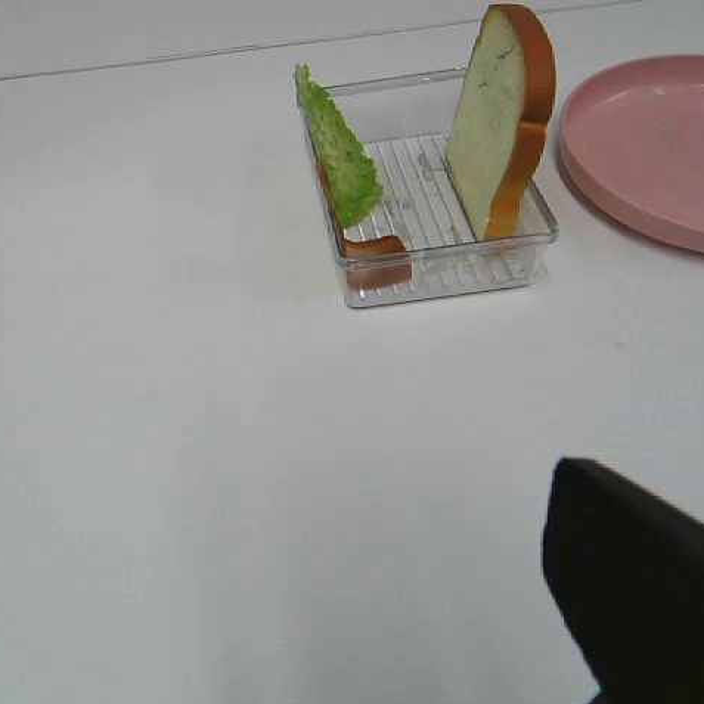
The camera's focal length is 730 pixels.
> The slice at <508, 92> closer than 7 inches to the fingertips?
no
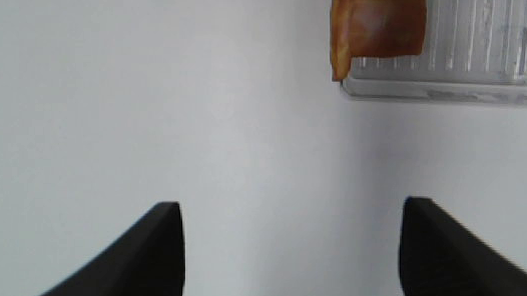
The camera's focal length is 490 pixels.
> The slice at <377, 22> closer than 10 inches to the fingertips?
yes
